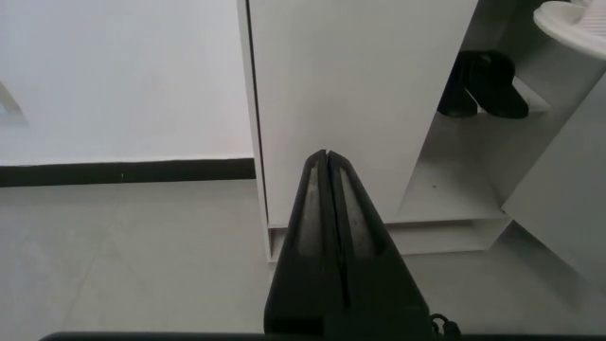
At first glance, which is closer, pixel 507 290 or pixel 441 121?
pixel 507 290

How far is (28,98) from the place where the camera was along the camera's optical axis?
28.72 inches

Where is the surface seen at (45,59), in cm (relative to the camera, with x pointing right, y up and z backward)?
(-55.8, 25.1, -67.0)

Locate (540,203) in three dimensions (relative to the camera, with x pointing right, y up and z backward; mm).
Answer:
(475, -58, -608)

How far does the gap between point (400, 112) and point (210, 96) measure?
47.9cm

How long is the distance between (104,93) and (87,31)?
0.143 metres

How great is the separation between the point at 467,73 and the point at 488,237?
0.414 meters

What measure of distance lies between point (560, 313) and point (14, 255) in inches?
51.60

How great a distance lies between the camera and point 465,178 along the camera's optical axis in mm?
759

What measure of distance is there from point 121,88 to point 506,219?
3.089ft

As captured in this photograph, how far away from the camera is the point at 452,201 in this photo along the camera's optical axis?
0.712 meters

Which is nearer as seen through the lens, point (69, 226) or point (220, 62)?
point (220, 62)

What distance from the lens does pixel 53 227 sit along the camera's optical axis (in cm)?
81.8

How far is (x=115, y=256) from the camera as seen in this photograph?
76.7 centimetres

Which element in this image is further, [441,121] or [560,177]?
[441,121]

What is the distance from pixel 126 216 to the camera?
2.768 feet

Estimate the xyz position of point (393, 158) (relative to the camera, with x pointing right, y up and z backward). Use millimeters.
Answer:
(157, 26, -529)

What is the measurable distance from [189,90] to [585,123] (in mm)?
780

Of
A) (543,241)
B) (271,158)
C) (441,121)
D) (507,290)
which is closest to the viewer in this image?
(271,158)

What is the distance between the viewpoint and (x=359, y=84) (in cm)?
42.3

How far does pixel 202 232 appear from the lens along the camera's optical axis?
0.817 metres

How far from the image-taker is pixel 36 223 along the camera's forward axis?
32.52 inches

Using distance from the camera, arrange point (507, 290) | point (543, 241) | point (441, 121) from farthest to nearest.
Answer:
point (441, 121) → point (507, 290) → point (543, 241)
